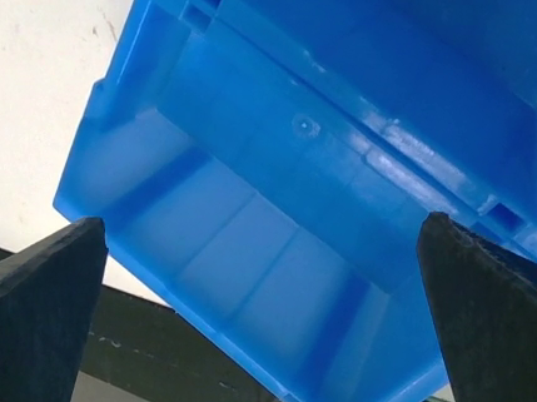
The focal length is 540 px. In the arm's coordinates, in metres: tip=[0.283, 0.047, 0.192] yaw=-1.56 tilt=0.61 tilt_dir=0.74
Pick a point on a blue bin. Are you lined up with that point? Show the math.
Blue bin: pixel (473, 36)
Spot straight below the gripper: (340, 137)
Error right in the image: about 0.034 m
Error up in the image: about 0.020 m
Image right, in the arm's axes = (cos(yaw), sin(yaw)) = (cos(-1.56), sin(-1.56)) = (0.011, -1.000)
Image up, in the arm's axes = (-sin(yaw), cos(yaw)) = (1.000, 0.011)
Move = error right * image right + error up * image up = 0.034 * (0.011, -1.000) + 0.020 * (1.000, 0.011) = (0.020, -0.034) m
New position = tip + move = (0.283, 0.047) + (0.020, -0.034) = (0.303, 0.013) m
Distance to move = sqrt(0.020^2 + (-0.034)^2) = 0.039 m
Lined up (within 0.02 m)? 0.039 >= 0.02, so no
